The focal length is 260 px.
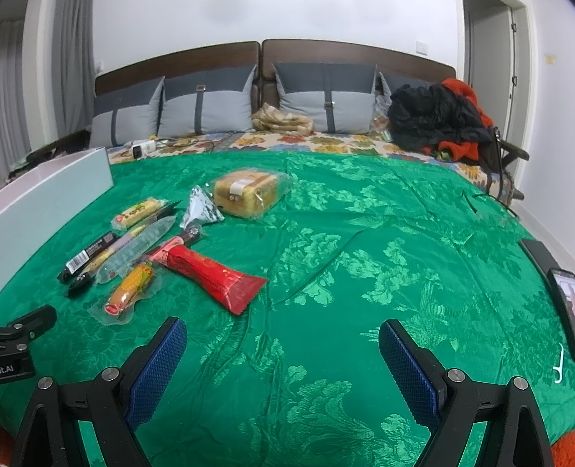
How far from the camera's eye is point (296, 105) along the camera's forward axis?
4.207 feet

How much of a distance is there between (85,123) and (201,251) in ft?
6.770

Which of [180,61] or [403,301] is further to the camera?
[180,61]

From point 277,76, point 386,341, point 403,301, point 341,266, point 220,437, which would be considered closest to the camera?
point 386,341

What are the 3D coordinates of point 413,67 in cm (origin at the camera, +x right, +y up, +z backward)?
(80.7, 107.1, -125.4)

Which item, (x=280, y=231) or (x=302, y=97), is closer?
(x=280, y=231)

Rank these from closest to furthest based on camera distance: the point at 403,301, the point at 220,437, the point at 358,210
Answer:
the point at 220,437, the point at 403,301, the point at 358,210

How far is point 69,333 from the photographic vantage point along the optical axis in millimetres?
175

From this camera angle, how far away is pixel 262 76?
1355 mm

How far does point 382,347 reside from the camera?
0.345 feet

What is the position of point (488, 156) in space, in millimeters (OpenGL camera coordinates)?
(1011, 407, -964)

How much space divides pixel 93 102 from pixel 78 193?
5.560 feet

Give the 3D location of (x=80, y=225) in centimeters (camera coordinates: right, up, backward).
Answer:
(-37.3, 2.1, -35.8)

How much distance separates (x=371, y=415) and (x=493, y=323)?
6.70 inches

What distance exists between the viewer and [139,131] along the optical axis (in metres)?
1.310

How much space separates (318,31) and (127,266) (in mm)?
1681

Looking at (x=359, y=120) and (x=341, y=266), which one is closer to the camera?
(x=341, y=266)

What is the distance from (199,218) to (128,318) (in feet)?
0.560

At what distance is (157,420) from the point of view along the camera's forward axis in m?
0.127

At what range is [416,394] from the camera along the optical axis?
0.219 ft

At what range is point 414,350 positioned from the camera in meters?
0.080

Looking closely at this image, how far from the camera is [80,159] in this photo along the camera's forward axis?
1.275 ft

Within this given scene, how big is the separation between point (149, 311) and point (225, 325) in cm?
7.8
